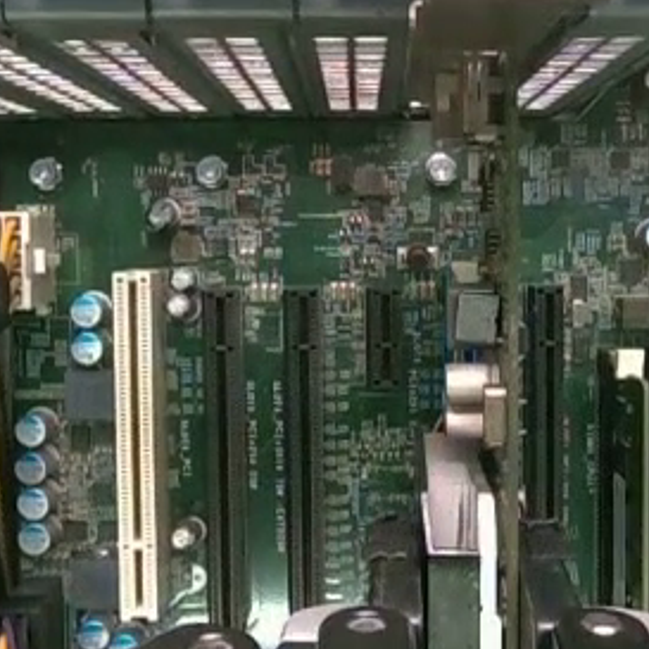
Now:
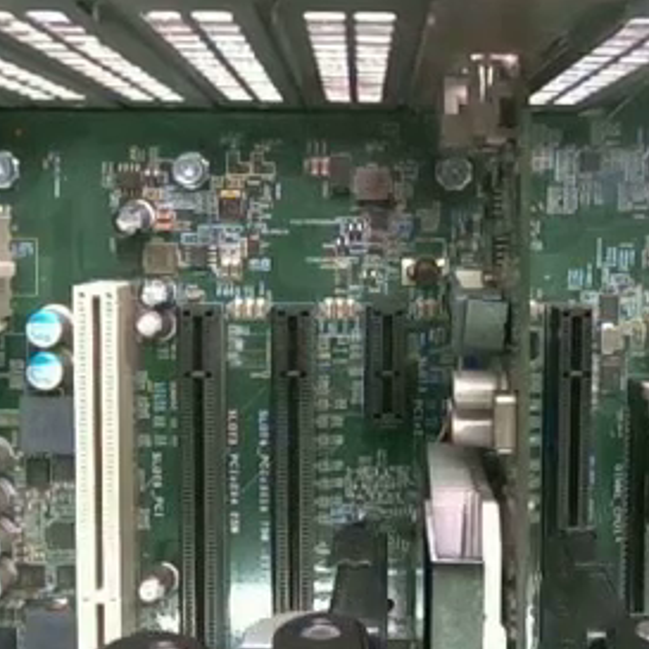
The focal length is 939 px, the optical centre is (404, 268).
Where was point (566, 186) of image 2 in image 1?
[540, 181]
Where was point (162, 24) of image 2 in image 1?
[200, 47]
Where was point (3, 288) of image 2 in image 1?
[50, 277]
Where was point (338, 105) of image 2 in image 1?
[340, 113]
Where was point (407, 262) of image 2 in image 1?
[402, 249]
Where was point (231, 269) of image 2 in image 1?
[248, 257]
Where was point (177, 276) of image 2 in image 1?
[201, 265]
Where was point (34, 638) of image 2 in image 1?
[78, 584]
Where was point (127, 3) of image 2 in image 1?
[177, 32]
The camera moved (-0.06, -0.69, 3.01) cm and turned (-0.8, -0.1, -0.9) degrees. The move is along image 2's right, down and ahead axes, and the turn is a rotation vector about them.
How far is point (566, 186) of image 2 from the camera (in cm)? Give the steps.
Same point in image 1: (540, 181)
Lens distortion: small
Without the rotation = (540, 181) rotated by (0.8, 0.1, 0.9) degrees = (543, 170)
Disparity in x = 543 - 566 = -23 px
Pixels from centre = 543 - 404 = 139 px
Depth = (focal length × move right - pixels from centre × move ahead) / disparity = (939 × (-0.06) - 139 × 3.01) / (-23) = (-56.34 - 418.39) / (-23) = -474.73 / (-23) = 20.6 cm
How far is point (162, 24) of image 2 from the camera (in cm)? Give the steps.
Same point in image 1: (200, 47)
Lens distortion: small
Without the rotation = (200, 47) rotated by (0.8, 0.1, 0.9) degrees = (205, 30)
Disparity in x = 205 - 162 = 43 px
Pixels from centre = 205 - 404 = -199 px
Depth = (focal length × move right - pixels from centre × move ahead) / disparity = (939 × (-0.06) - (-199) × 3.01) / 43 = (-56.34 - (-598.99)) / 43 = 542.65 / 43 = 12.6 cm
